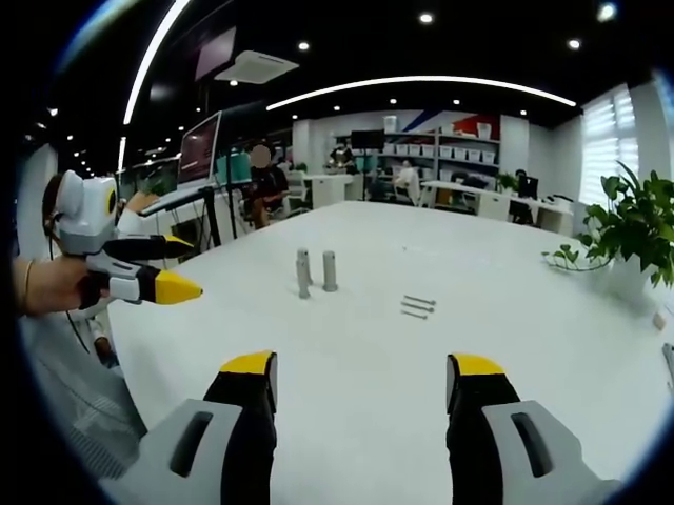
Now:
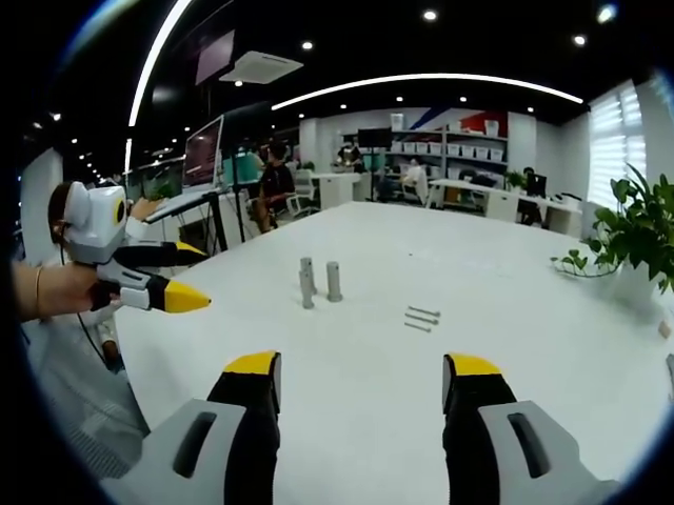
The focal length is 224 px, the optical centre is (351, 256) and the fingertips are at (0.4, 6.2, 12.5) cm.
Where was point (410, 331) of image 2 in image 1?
[407, 319]
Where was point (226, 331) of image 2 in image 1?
[220, 322]
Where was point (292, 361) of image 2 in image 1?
[289, 353]
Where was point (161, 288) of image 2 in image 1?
[151, 278]
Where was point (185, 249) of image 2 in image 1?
[175, 241]
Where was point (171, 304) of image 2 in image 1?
[161, 295]
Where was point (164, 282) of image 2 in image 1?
[155, 272]
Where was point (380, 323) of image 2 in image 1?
[376, 315]
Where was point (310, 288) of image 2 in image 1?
[306, 279]
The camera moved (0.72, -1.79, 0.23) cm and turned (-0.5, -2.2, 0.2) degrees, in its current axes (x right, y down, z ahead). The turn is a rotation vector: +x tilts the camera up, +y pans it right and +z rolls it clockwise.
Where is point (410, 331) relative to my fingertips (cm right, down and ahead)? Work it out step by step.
In image 1: (407, 319)
Lens distortion: too large to triangulate
Estimated depth: about 29.1 cm
Right of the camera: about 8.3 cm
Down from the camera: about 10.4 cm
From the fingertips = (right, down, depth) - fingertips = (8.3, 10.4, 29.1) - (0.4, 6.2, 12.5) = (7.9, 4.2, 16.6) cm
If I closed now, would that point be between the fingertips? no
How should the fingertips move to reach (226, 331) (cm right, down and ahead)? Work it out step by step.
In image 1: (220, 322)
Lens distortion: too large to triangulate
Estimated depth: about 28.4 cm
Right of the camera: about -18.6 cm
Down from the camera: about 11.3 cm
From the fingertips = (right, down, depth) - fingertips = (-18.6, 11.3, 28.4) - (0.4, 6.2, 12.5) = (-19.0, 5.1, 15.9) cm
If I closed now, would that point be between the fingertips? no
